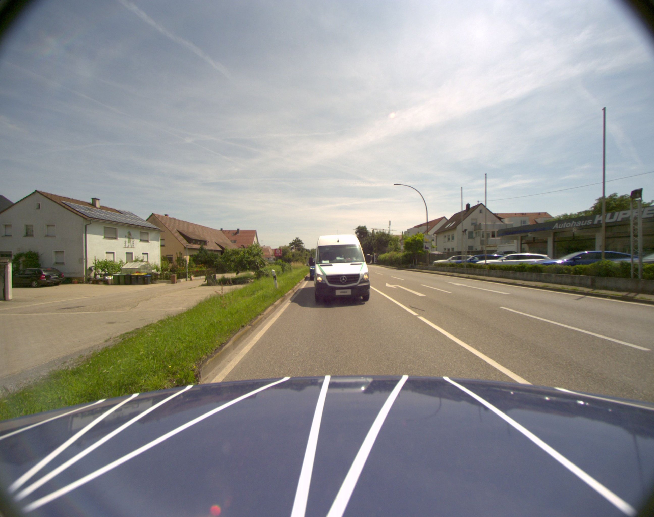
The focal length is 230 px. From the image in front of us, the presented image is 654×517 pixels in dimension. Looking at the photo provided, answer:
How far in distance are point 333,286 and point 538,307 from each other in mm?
6343

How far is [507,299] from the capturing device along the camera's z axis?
846 cm

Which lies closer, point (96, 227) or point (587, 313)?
point (587, 313)

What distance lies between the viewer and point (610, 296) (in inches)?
305

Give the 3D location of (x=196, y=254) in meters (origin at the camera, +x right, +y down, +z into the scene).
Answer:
(-23.03, -1.12, 40.03)

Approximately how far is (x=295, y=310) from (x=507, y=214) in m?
83.7

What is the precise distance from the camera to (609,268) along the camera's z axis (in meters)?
8.57

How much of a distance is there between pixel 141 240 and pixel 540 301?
39.6 meters

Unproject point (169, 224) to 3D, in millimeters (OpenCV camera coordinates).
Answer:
(-28322, -6620, 41008)

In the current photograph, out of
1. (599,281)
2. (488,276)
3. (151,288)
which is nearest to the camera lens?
(599,281)

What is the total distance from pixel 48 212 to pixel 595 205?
7402 cm

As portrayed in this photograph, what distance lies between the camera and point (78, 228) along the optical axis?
23115 mm

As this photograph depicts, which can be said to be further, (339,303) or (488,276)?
(488,276)

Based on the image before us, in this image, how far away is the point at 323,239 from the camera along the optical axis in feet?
31.4

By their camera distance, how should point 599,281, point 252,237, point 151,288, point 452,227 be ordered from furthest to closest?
point 252,237 → point 452,227 → point 151,288 → point 599,281

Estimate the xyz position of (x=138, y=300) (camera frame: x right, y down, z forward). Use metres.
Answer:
(-11.57, 2.42, 14.03)

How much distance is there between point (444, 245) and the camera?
51.3 meters

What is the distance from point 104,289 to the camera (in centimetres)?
2042

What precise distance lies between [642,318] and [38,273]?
36.8 meters

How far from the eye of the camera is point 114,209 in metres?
31.1

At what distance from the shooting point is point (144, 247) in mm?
30821

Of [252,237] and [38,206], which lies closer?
[38,206]

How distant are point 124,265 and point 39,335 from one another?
2423 cm
